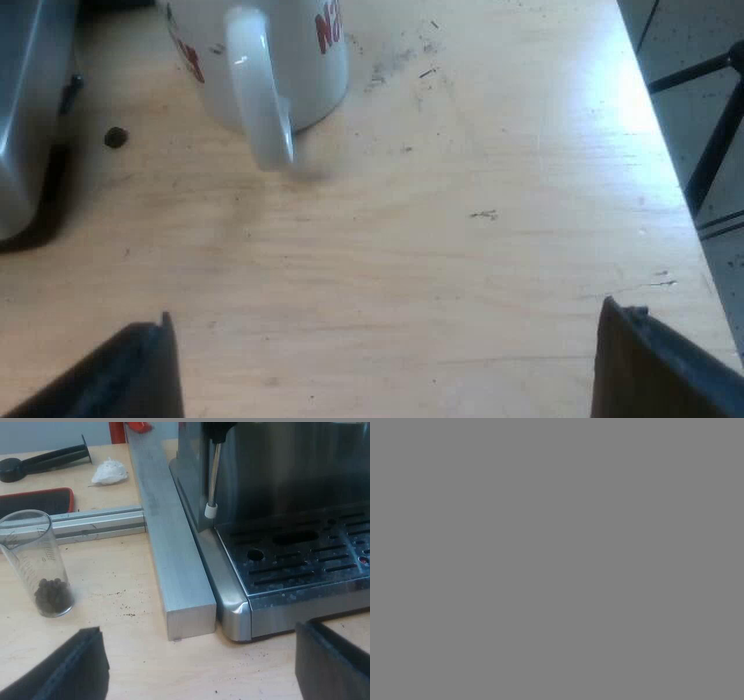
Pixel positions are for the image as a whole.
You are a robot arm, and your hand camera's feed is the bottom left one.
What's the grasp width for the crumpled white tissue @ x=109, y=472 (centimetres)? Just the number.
5.1
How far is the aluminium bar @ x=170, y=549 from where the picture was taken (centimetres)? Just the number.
39.6
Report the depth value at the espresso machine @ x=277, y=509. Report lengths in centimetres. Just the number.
42.3
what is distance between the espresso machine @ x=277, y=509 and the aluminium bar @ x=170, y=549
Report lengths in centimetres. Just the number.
13.9
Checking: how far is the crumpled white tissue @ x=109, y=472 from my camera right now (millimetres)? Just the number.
558
